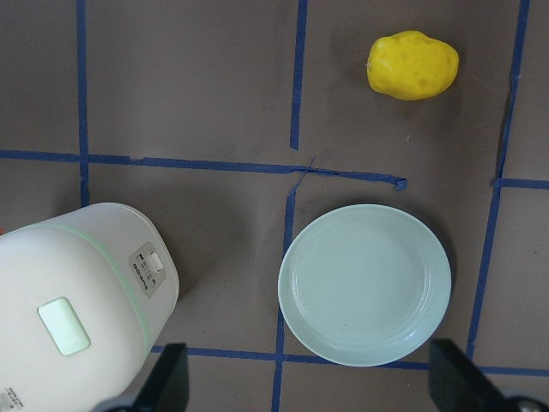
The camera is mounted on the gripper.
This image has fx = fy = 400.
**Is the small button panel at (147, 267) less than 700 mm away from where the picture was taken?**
yes

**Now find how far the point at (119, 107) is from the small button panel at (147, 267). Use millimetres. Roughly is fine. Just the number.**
191

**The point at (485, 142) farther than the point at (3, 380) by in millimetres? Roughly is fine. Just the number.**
137

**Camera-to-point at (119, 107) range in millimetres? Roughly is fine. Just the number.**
452

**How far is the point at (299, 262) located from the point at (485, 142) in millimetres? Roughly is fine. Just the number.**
251

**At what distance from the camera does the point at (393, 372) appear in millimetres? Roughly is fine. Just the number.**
504

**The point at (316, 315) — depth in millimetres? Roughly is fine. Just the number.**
481

